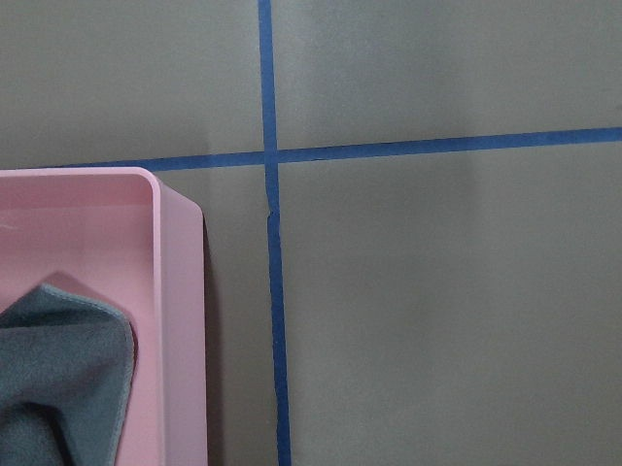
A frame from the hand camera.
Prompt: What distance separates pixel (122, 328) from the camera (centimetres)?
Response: 34.3 cm.

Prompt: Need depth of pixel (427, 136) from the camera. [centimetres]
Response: 34.2 cm.

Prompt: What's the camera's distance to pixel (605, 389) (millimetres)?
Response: 328 mm.

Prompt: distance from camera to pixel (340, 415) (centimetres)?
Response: 34.1 cm.

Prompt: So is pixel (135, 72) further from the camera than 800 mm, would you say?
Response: No.

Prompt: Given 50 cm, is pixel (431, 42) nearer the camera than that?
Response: Yes.

